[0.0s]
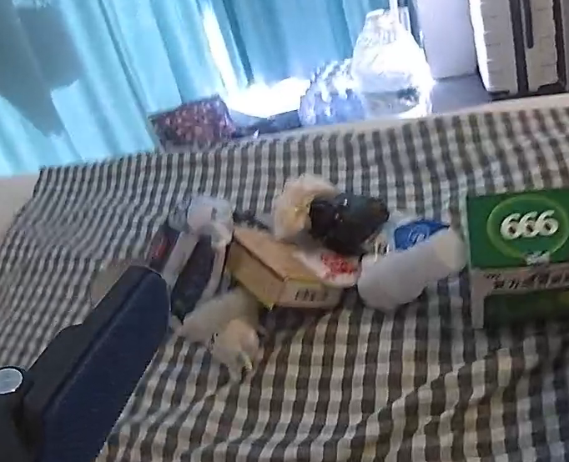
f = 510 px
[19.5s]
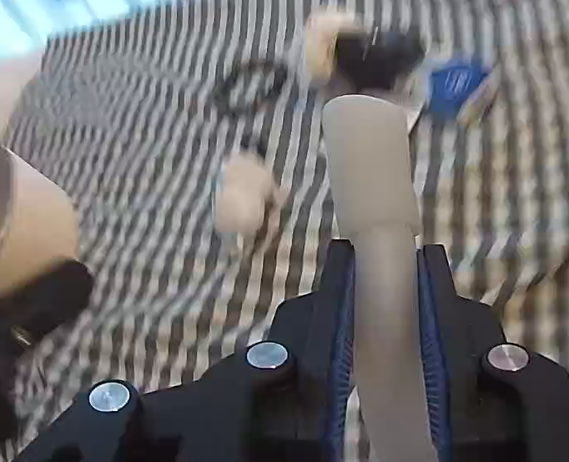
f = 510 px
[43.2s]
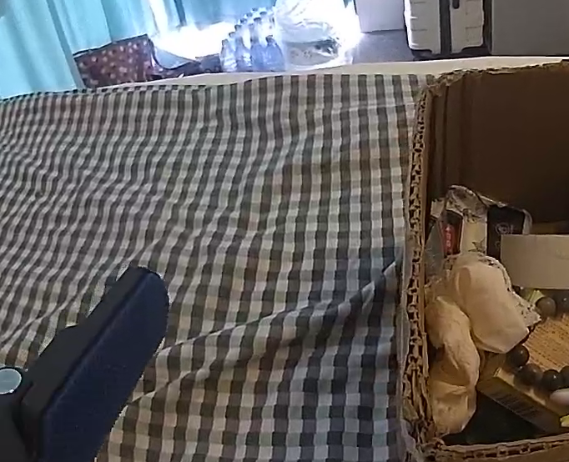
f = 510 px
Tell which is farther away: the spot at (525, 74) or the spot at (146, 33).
the spot at (146, 33)

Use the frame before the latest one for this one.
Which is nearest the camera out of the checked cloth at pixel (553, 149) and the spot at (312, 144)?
the checked cloth at pixel (553, 149)

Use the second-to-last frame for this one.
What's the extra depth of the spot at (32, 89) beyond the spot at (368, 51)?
0.3 metres

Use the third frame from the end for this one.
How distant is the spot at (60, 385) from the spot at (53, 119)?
1.4 metres

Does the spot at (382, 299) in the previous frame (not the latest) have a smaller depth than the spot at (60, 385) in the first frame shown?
no

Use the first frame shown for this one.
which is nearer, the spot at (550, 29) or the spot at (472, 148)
the spot at (472, 148)

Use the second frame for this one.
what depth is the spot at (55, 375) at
0.4 metres

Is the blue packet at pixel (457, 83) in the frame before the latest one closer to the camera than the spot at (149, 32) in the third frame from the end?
yes

